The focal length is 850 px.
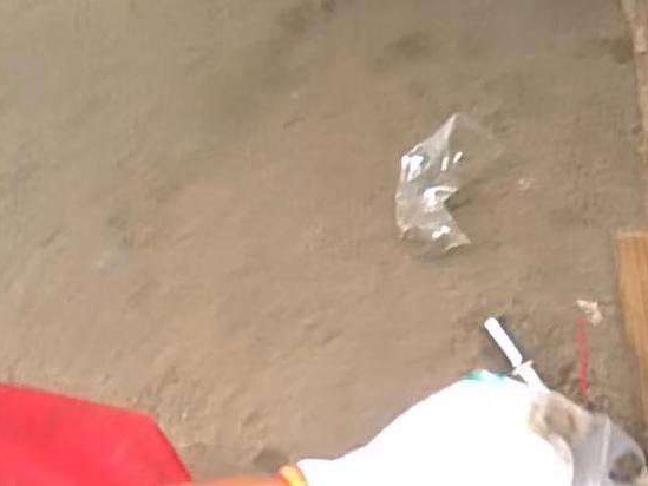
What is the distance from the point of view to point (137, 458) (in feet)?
1.266

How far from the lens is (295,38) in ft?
2.164

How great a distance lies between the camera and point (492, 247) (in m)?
0.664

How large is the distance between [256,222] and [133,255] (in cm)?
9.5

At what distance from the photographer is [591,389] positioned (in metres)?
0.663

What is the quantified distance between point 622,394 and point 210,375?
1.051ft

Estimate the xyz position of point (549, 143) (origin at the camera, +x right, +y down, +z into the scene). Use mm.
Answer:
(177, -78, 664)

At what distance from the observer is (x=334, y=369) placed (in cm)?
65.3

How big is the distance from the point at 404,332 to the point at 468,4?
0.262m

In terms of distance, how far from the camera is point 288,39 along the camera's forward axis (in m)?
0.659

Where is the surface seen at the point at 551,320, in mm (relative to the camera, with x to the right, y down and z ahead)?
(179, 61, 665)

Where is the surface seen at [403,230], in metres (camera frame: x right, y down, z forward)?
(0.060, -0.009, 0.651)

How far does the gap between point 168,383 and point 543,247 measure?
0.309 meters

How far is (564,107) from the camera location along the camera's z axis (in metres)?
0.665

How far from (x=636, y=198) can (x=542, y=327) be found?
12.7 cm

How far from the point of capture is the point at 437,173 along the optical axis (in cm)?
64.4

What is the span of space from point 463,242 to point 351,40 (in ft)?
0.587

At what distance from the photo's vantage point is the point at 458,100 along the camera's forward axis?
663mm
